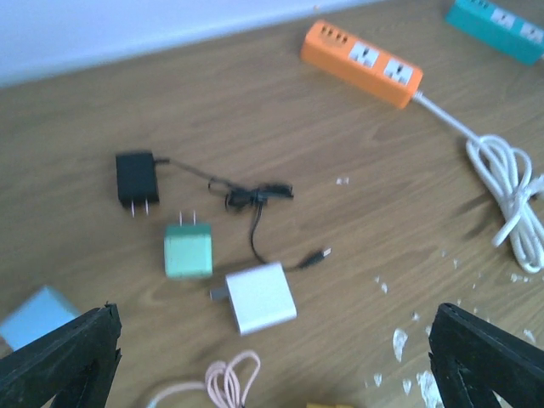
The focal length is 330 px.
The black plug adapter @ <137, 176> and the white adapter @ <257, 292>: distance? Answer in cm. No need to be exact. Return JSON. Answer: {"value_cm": 16}
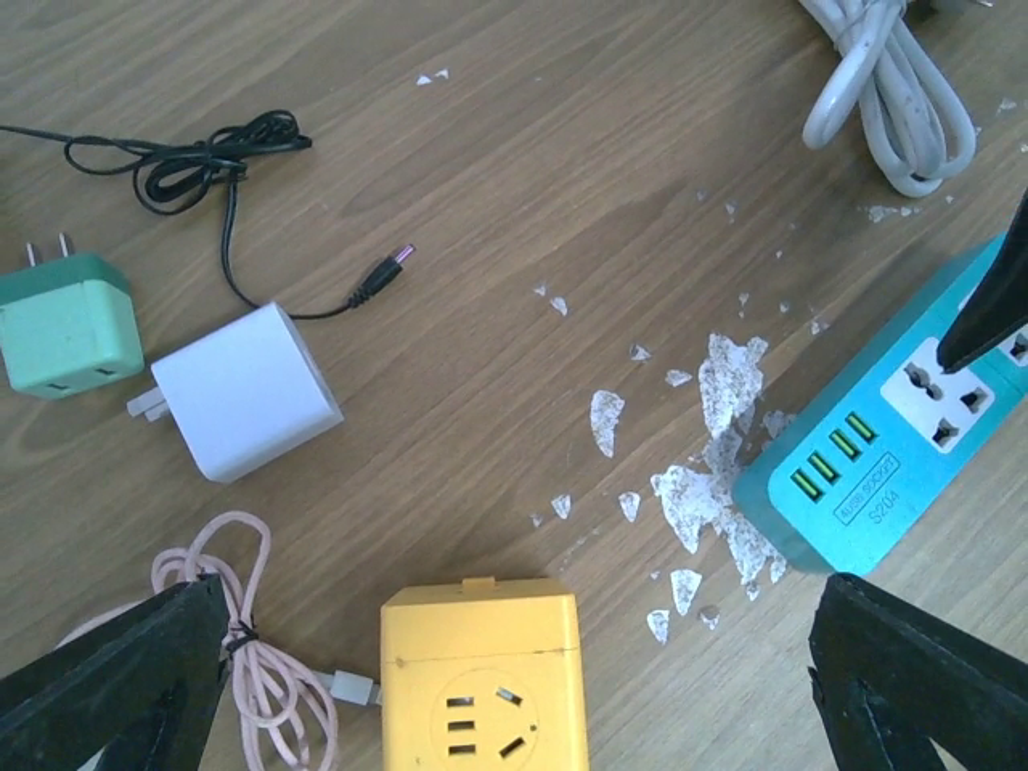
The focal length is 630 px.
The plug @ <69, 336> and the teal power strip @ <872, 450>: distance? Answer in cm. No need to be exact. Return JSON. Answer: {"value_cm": 30}
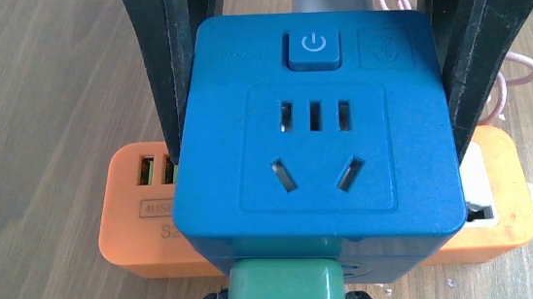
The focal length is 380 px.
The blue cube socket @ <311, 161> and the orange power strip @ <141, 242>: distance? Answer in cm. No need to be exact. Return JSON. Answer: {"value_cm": 8}
